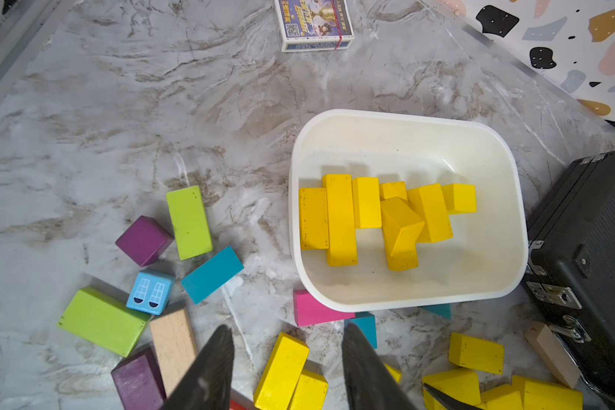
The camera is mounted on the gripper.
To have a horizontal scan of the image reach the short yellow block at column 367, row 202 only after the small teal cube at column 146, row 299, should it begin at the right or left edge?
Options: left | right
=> left
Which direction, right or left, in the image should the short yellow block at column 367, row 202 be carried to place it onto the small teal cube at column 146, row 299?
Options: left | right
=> left
